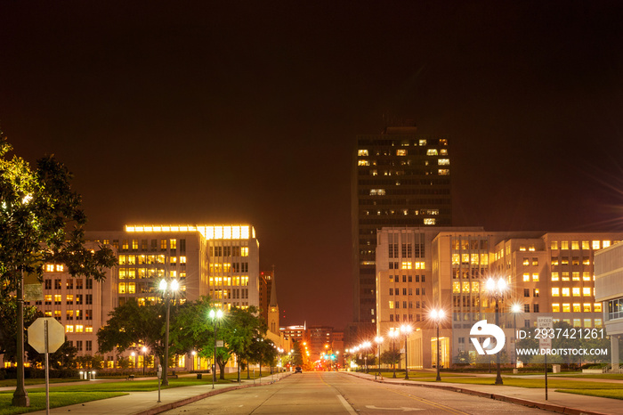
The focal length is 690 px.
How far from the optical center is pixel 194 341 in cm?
7044

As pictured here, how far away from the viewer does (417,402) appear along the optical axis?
29500 millimetres

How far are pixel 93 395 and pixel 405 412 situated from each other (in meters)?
18.1

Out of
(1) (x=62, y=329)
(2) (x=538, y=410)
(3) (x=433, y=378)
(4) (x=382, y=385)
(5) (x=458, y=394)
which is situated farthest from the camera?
(3) (x=433, y=378)

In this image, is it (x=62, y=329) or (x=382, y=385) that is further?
(x=382, y=385)

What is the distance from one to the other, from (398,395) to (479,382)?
20868 millimetres

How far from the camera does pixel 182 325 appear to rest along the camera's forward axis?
230ft

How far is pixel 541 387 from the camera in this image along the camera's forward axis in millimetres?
39562

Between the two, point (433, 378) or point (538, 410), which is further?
point (433, 378)

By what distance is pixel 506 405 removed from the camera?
26812 mm

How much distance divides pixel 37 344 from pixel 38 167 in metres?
11.5

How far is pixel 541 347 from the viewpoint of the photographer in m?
26.0

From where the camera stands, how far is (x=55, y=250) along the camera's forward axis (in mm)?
28938

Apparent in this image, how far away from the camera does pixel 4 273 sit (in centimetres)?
2438

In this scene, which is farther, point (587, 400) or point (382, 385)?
point (382, 385)

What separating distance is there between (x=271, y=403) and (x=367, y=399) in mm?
4789

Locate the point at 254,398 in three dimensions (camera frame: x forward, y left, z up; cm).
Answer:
(3541, 290, -979)

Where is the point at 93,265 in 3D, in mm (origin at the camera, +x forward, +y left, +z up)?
(30281, 9548, -2558)

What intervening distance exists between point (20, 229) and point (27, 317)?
8482 mm

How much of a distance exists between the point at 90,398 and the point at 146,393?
626 cm

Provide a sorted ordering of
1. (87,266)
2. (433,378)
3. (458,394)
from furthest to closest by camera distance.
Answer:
(433,378), (458,394), (87,266)

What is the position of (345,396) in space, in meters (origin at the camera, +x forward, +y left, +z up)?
(35.41, -1.76, -9.70)

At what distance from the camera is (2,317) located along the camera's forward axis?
30.9 meters
